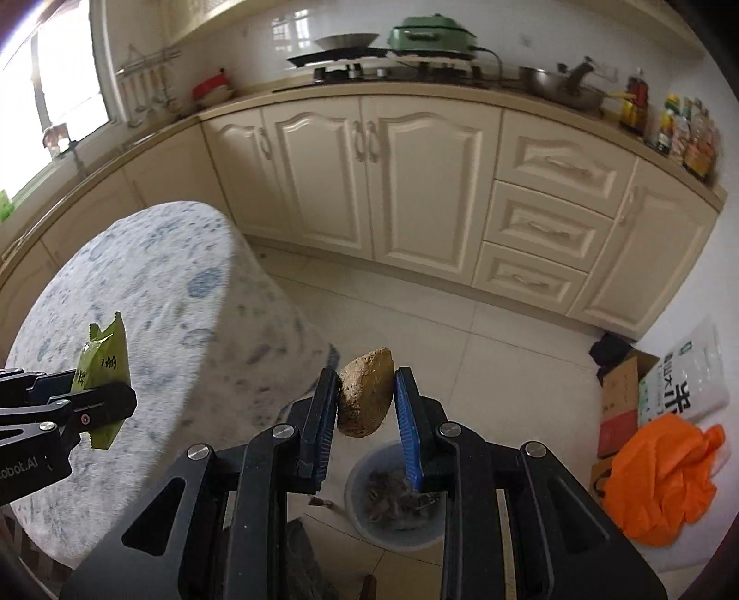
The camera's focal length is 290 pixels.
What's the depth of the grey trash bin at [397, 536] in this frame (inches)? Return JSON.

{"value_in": 20.0}

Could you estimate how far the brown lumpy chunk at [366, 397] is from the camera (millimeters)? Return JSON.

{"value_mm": 106}

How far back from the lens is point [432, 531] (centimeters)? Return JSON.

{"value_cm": 46.2}

